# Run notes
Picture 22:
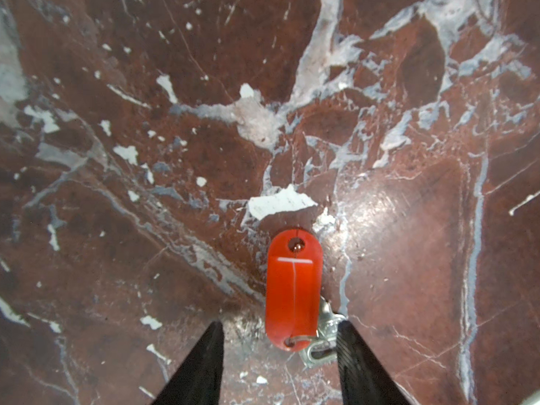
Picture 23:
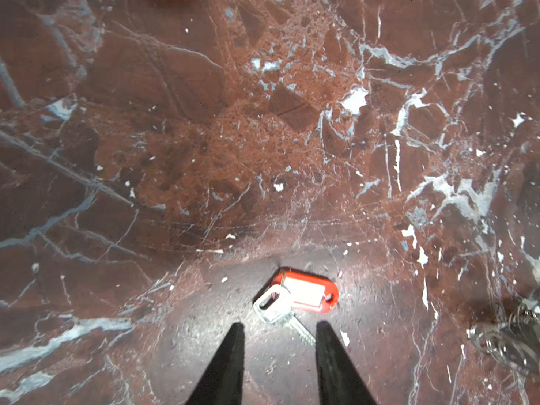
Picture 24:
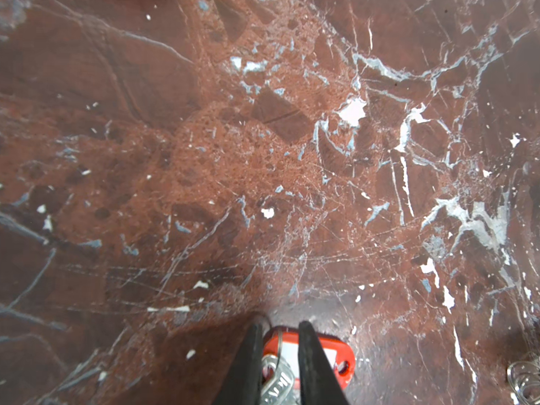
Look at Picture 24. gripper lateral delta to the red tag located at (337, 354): 1 inch right
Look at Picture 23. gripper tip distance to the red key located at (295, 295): 3 inches
